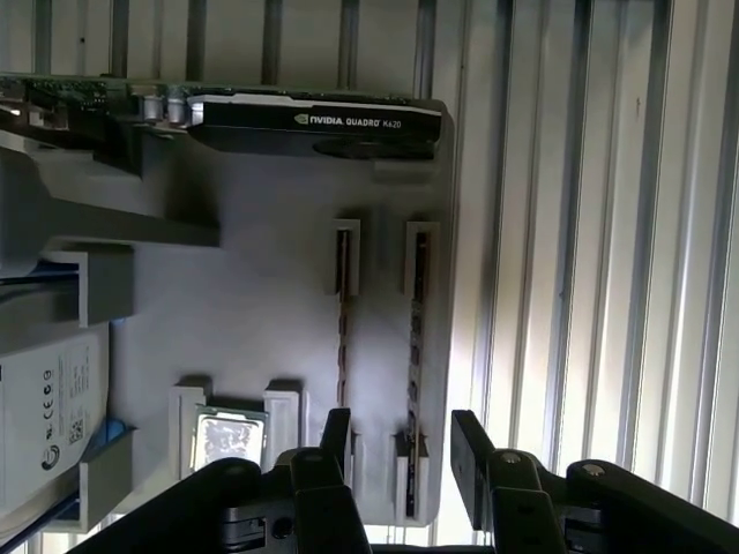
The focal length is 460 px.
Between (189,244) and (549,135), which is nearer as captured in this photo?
(189,244)

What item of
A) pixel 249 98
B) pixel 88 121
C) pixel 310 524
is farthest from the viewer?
pixel 88 121

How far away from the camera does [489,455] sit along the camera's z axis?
114 millimetres

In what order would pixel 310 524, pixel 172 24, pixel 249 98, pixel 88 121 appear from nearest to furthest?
pixel 310 524
pixel 249 98
pixel 88 121
pixel 172 24

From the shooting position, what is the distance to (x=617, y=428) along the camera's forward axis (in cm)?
24.2

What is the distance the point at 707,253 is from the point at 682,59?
0.100 metres

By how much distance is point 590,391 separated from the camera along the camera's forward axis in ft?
0.788

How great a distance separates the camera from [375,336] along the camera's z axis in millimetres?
232

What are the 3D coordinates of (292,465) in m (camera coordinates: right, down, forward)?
(-0.018, 0.043, 0.106)

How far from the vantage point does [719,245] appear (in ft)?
0.774

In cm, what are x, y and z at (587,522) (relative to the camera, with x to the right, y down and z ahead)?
(4.9, 5.5, 10.3)

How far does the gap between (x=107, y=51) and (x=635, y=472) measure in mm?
355

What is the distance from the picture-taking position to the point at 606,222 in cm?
23.4

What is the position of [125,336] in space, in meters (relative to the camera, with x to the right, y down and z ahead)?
(-0.125, 0.028, 0.232)

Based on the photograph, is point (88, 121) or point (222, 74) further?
point (222, 74)

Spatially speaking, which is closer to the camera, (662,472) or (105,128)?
(105,128)

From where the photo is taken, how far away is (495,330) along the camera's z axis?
0.779ft

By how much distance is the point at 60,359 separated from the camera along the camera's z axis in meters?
0.195

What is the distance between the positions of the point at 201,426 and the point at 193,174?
125 millimetres

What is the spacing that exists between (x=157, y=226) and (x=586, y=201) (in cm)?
20.2

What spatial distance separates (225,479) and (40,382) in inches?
5.24

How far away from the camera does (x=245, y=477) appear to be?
102mm

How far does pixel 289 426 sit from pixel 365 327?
6.2 cm
